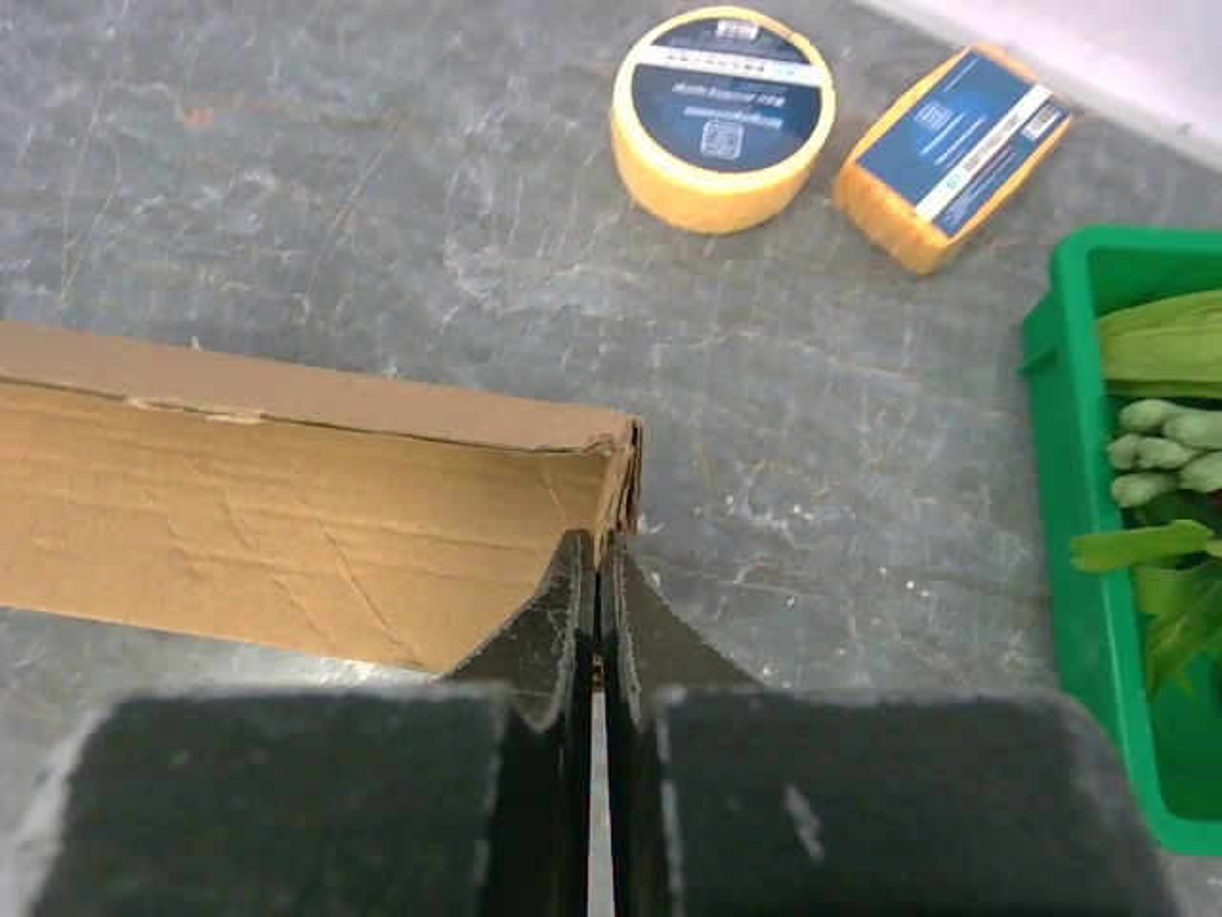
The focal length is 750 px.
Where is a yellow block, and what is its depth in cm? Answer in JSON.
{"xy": [722, 106], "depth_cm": 36.1}
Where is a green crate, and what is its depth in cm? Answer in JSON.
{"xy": [1104, 268], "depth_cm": 32.8}
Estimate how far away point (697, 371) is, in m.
0.366
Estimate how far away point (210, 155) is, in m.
0.400
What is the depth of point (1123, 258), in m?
0.322
